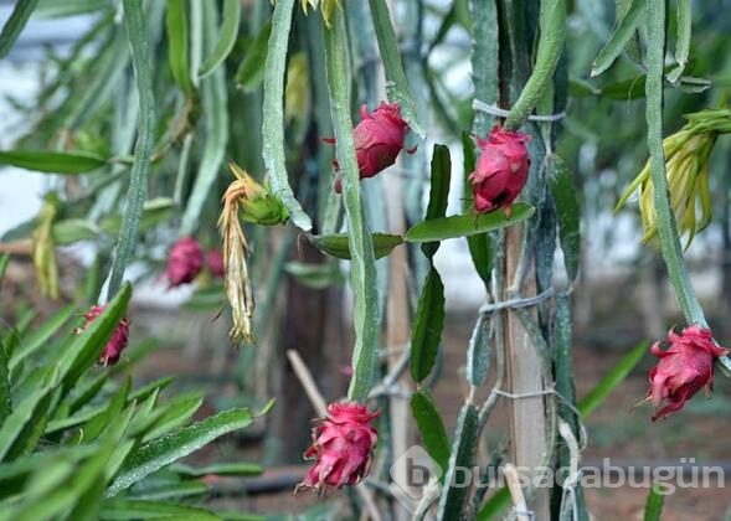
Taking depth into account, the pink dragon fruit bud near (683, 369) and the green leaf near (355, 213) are 0.45 metres apart.
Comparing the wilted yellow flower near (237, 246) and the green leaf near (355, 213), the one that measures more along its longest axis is the green leaf.
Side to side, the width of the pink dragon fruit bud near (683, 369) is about 0.09 metres.
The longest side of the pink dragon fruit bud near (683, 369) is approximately 0.13 metres.
